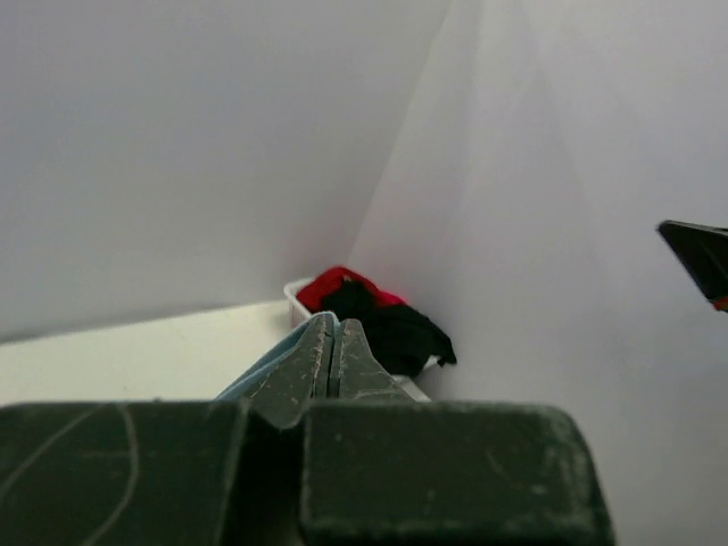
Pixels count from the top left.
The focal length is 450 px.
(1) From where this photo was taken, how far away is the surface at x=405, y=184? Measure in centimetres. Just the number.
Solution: 110.6
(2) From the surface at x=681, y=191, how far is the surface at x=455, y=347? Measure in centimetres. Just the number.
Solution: 54.1
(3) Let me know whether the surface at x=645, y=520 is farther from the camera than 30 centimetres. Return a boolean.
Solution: True
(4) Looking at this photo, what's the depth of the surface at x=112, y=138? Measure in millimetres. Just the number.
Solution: 701
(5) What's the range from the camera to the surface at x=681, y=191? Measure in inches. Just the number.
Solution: 28.1
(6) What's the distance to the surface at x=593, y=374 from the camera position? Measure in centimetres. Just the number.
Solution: 84.1
